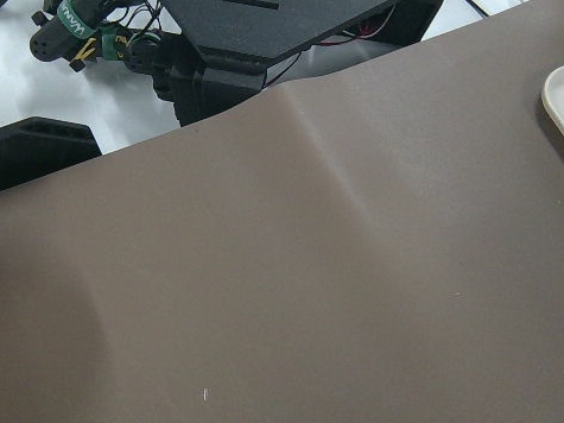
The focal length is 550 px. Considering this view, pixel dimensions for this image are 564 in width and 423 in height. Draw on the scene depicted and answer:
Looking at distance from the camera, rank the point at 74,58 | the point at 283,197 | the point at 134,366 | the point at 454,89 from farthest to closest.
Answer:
1. the point at 74,58
2. the point at 454,89
3. the point at 283,197
4. the point at 134,366

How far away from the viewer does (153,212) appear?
16.40 inches

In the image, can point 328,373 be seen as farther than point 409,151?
No

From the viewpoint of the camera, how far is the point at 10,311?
14.94 inches

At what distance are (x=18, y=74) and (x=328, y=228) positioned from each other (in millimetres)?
398

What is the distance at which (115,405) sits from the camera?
358mm

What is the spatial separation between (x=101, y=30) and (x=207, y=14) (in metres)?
0.159

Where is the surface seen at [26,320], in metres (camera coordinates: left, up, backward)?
(0.178, -0.076, -0.378)

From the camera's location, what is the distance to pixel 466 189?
43.9 cm

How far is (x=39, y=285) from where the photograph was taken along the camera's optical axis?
388 millimetres

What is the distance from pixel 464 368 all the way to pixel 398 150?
0.569 feet

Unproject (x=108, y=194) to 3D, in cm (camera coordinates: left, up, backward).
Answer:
(13.4, 1.3, -42.1)

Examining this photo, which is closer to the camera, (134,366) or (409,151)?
(134,366)

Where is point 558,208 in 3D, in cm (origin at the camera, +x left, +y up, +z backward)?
(-21.3, 0.2, -43.6)

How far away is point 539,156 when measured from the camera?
45.5 cm

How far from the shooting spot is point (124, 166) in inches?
16.96

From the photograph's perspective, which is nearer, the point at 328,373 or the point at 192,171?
the point at 328,373

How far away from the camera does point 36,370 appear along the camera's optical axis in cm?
36.4

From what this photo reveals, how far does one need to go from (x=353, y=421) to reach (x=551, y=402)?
0.134 metres

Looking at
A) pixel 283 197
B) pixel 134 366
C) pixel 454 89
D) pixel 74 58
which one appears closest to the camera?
pixel 134 366

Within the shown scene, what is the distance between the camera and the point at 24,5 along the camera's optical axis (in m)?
0.629

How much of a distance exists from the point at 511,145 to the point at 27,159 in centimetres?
38.3

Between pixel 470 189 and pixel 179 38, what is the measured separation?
0.286 m
